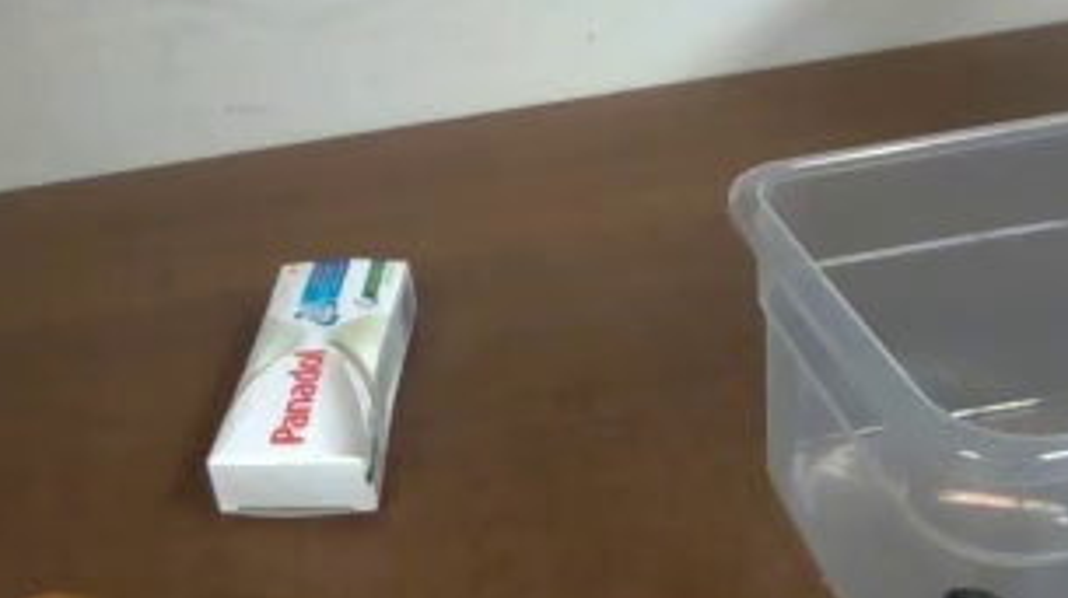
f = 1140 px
<question>Considering the gripper fingers open to 0.02 m, is the white Panadol box at x=295, y=463 too wide to fit between them? Return a boolean.</question>
<answer>True</answer>
<question>Does the white Panadol box at x=295, y=463 have to move left or right to be centred horizontally in the picture?</question>
<answer>Right.</answer>
